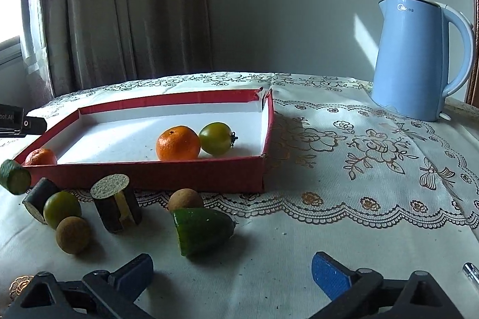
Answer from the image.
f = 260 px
- If a tool sweeps the brown longan rightward in the camera image, does the brown longan get closer to the blue kettle?
[1] yes [2] no
- 1
- Suppose two copies of the brown longan slid sideways at the same speed in opposite directions. Which way, right or left, is the one that exits the photo last going?
[1] right [2] left
- 1
- With pixel columns counted from the left edge, is the blue kettle's column minus the centre column positive or negative?
[1] negative [2] positive
- 2
- First claim: the green tomato @ 215,138 is nearer the camera than the brown longan. Second claim: the brown longan is nearer the camera than the green tomato @ 215,138. Which is true, the first claim or the second claim?
[1] the second claim [2] the first claim
- 1
- If the image is revealed gradually from the bottom up, which of the blue kettle or the green tomato @ 215,138 appears last?
[1] the blue kettle [2] the green tomato
- 1
